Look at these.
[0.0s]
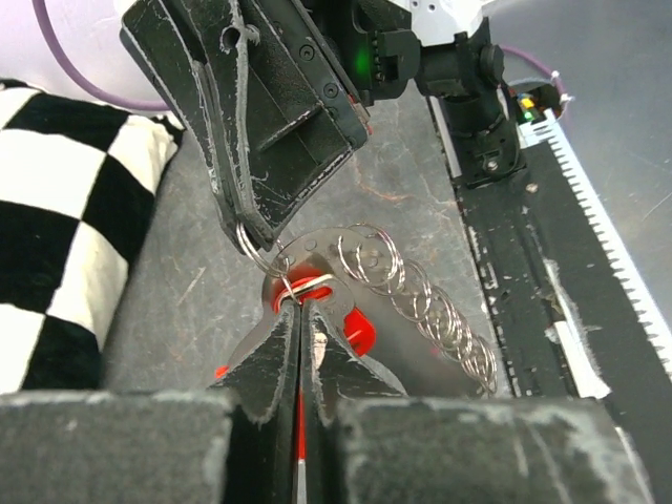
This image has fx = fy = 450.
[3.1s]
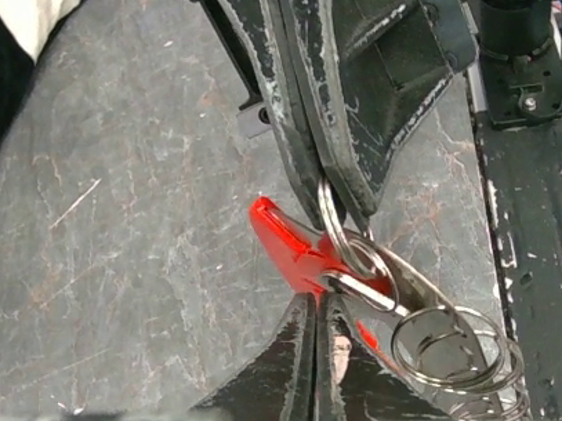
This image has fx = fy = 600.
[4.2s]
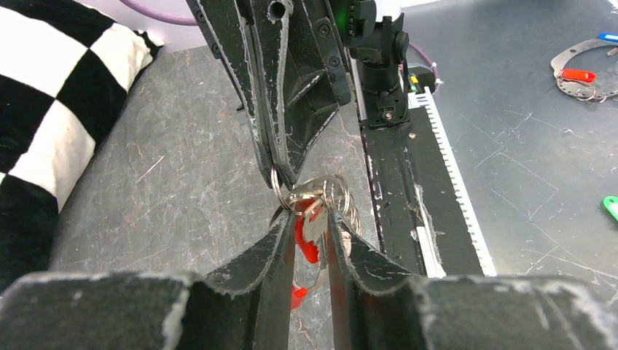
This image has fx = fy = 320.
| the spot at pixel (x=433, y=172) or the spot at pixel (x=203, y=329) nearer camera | The spot at pixel (x=203, y=329). |
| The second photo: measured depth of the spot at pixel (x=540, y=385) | 38 cm. |
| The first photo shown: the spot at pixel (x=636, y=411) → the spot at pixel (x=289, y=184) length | 35 cm. |
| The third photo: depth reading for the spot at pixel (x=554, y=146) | 45 cm. |
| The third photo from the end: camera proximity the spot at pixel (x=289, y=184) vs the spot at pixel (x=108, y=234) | The spot at pixel (x=289, y=184). |
